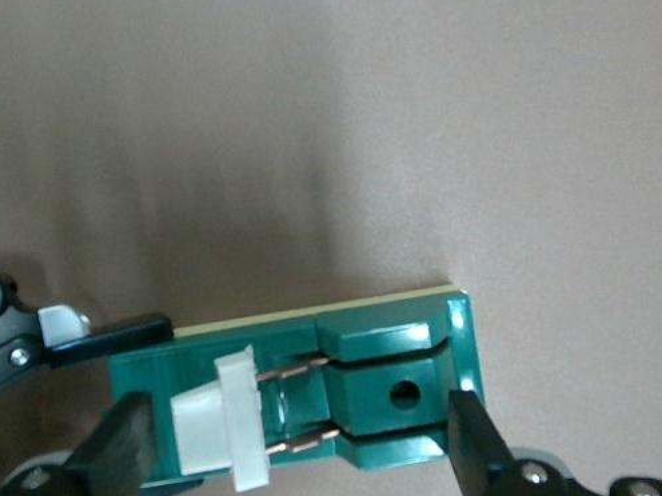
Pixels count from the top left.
camera-nearest of the white slider seen at (223, 420) and the spot at (139, 323) - the white slider seen at (223, 420)
camera-nearest of the spot at (434, 263) and the spot at (276, 442) - the spot at (276, 442)
camera-nearest of the spot at (291, 415) and the spot at (306, 130) - the spot at (291, 415)
